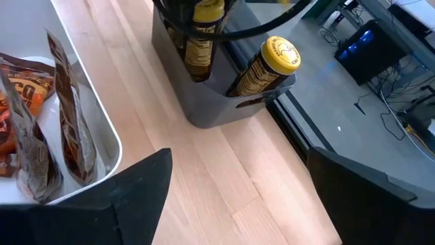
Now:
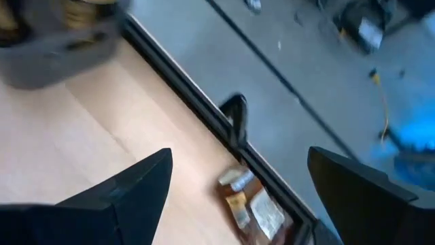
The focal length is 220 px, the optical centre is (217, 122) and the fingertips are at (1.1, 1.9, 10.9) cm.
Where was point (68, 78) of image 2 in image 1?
[224, 124]
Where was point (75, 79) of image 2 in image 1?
[226, 124]
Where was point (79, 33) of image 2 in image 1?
[255, 95]
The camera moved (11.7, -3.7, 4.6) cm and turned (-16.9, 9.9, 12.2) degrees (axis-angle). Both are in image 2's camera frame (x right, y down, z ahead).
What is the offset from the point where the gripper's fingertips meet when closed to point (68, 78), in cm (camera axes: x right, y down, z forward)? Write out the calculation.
Match in image 1: (224, 124)
Lens distortion: small
Corrected for the turn = (224, 124) rotated by (16.9, -9.9, -12.2) degrees = (178, 60)
Parallax in x = 178 - 68 = 110 px
Pixels from centre = 178 - 217 = -39 px
Depth = (focal length * move right - pixels from centre * move ahead) / parallax = (220 * 11.7 - (-39) * 4.6) / 110 = (2574 - (-179.4)) / 110 = 2753.4 / 110 = 25.0 cm
Right of the camera = (x - centre x) * depth / focal length = (68 - 217) * 25.0 / 220 = -16.9 cm
Down from the camera = (y - centre y) * depth / focal length = (78 - 122) * 25.0 / 220 = -5.0 cm
From the fingertips = (right, down, depth) - fingertips = (-16.9, -5.0, 25.0) - (1.1, 1.9, 10.9) = (-18.0, -6.9, 14.1) cm
Between the fingers? no
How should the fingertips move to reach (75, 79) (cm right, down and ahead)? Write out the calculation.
Match in image 1: (226, 124)
Lens distortion: small
Corrected for the turn = (226, 124) rotated by (16.9, -9.9, -12.2) degrees = (180, 60)
Parallax in x = 180 - 75 = 105 px
Pixels from centre = 180 - 217 = -37 px
Depth = (focal length * move right - pixels from centre * move ahead) / parallax = (220 * 11.7 - (-37) * 4.6) / 105 = (2574 - (-170.2)) / 105 = 2744.2 / 105 = 26.1 cm
Right of the camera: about -17.1 cm
Down from the camera: about -5.2 cm
From the fingertips = (right, down, depth) - fingertips = (-17.1, -5.2, 26.1) - (1.1, 1.9, 10.9) = (-18.2, -7.1, 15.2) cm
Between the fingers? no
